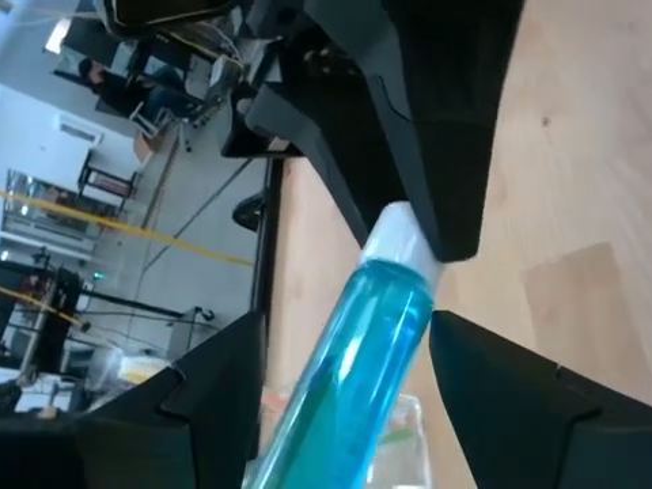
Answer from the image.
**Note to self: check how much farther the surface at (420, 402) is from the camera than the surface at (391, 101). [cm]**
Approximately 18.2 centimetres

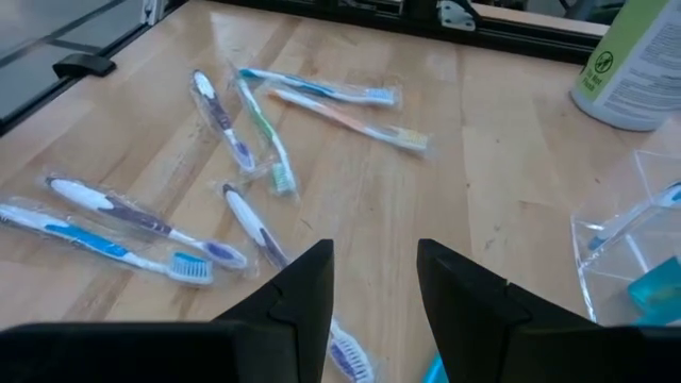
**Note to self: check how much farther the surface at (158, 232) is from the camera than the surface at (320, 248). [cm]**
Approximately 15.2 centimetres

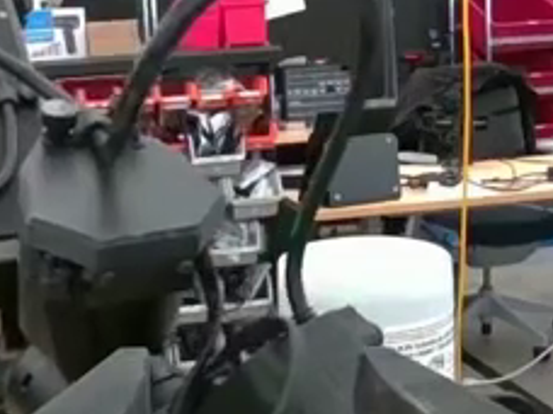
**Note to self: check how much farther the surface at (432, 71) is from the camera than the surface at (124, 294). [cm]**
Approximately 288.7 centimetres

